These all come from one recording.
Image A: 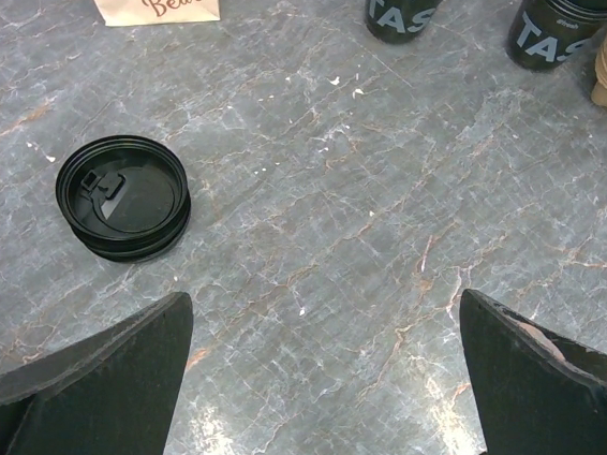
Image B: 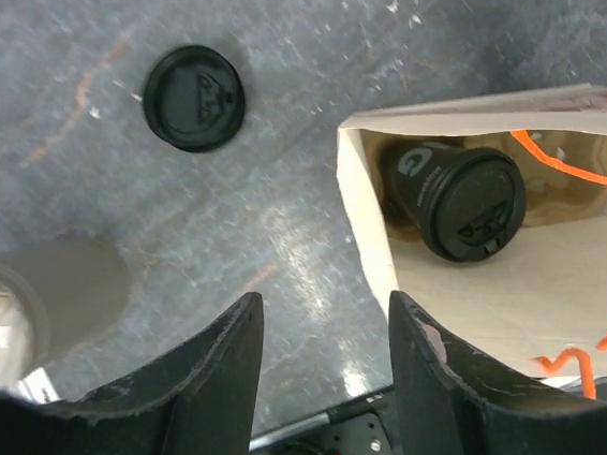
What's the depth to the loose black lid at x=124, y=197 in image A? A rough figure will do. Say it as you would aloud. fourteen inches
